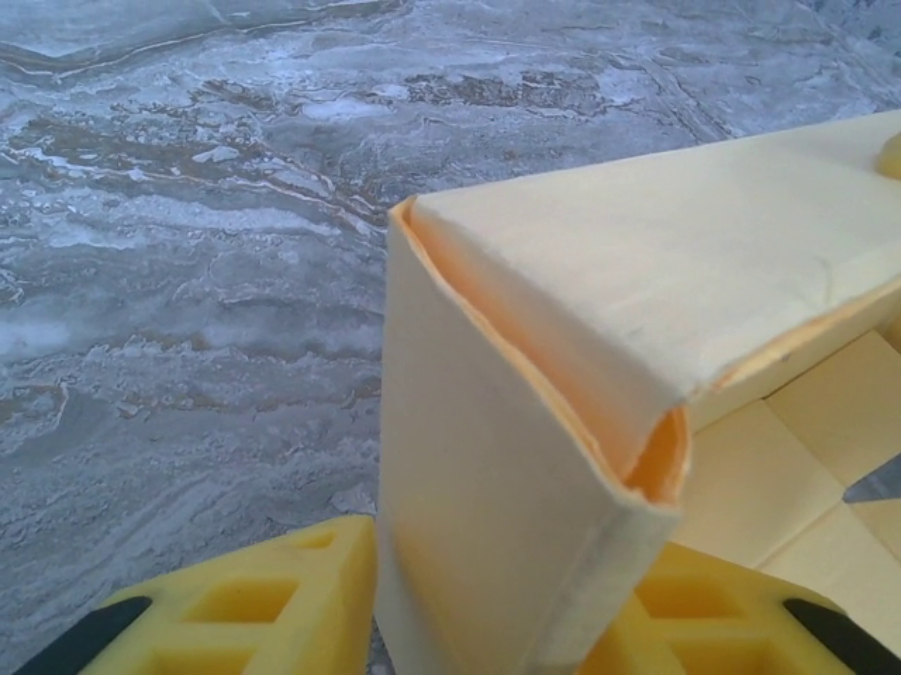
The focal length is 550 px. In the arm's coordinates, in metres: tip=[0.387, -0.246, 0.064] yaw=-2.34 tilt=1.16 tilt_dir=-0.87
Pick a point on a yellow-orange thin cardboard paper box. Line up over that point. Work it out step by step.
Yellow-orange thin cardboard paper box: pixel (589, 317)
Spot straight below the gripper: (465, 545)
Offset right in the image: about -0.003 m
Offset up in the image: about -0.003 m
Image right, in the arm's axes = (cos(yaw), sin(yaw)) = (cos(-2.34), sin(-2.34)) = (-0.696, -0.718)
Image up, in the arm's axes = (-sin(yaw), cos(yaw)) = (0.718, -0.696)
Move = offset right * image right + offset up * image up = -0.003 * (-0.696, -0.718) + (-0.003) * (0.718, -0.696) = (0.000, 0.004) m
Target = tip + move = (0.387, -0.246) + (0.000, 0.004) = (0.387, -0.242) m
Distance to move = sqrt(0.000^2 + 0.004^2) = 0.004 m
Lined up to begin with (within 0.02 m)? 0.004 < 0.02, so yes
